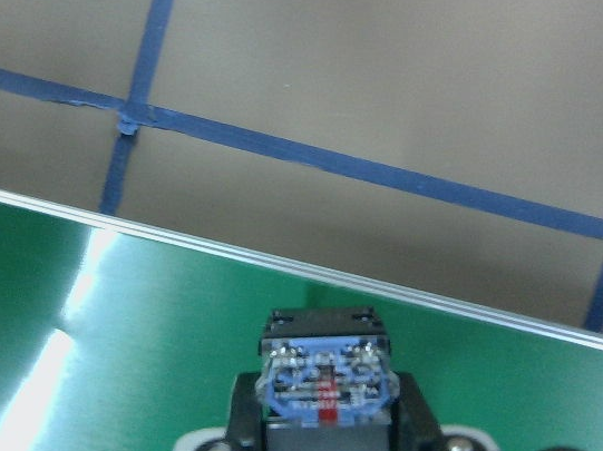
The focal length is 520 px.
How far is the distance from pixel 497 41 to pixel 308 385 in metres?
0.221

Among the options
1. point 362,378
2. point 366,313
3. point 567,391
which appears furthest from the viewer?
point 567,391

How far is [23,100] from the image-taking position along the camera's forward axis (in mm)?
278

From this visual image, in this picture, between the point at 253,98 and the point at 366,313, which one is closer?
the point at 366,313

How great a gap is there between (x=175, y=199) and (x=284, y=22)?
4.42 inches

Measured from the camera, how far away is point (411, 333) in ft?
0.718

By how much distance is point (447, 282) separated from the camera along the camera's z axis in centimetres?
28.7

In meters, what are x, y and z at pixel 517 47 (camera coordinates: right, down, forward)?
(0.114, -0.094, 0.275)

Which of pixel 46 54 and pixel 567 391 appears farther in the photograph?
pixel 46 54

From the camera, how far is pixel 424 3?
0.274 metres

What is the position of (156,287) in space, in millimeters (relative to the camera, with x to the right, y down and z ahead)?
(-60, 26, 214)

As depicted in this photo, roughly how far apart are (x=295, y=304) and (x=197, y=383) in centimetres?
5.4

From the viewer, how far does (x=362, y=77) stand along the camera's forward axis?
0.911 feet

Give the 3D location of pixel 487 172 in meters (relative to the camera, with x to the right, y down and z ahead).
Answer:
(0.100, -0.029, 0.281)

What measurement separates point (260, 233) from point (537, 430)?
160 mm

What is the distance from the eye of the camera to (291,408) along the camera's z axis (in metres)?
0.131

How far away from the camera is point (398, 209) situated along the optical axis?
0.284 metres

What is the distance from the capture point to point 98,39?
0.902 feet

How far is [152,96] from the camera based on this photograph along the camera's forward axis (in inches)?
10.95

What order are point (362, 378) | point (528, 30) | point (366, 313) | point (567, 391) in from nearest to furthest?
1. point (362, 378)
2. point (366, 313)
3. point (567, 391)
4. point (528, 30)

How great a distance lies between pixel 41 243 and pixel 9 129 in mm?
107

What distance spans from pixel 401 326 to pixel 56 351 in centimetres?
14.5

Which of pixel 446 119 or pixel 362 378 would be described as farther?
pixel 446 119
